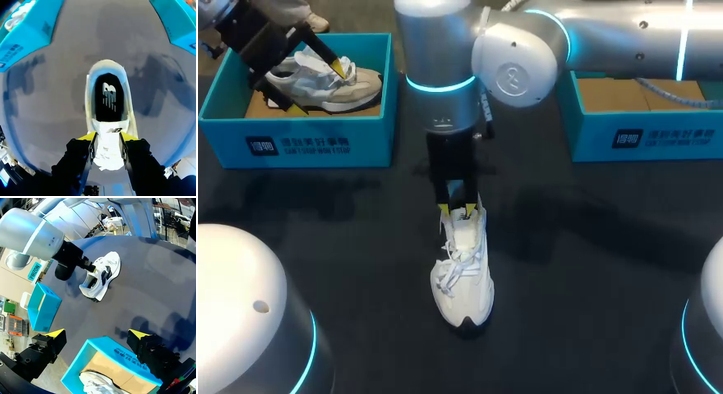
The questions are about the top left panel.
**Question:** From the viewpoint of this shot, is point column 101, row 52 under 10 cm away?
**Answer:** Nope

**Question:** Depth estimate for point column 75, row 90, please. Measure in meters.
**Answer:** ~0.217 m

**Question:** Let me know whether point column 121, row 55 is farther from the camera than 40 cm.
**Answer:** Nope

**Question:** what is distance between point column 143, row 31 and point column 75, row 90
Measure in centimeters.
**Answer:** ~28.0 cm

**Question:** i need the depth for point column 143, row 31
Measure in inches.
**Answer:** ~7.2 in

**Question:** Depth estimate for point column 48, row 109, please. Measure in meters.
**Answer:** ~0.227 m

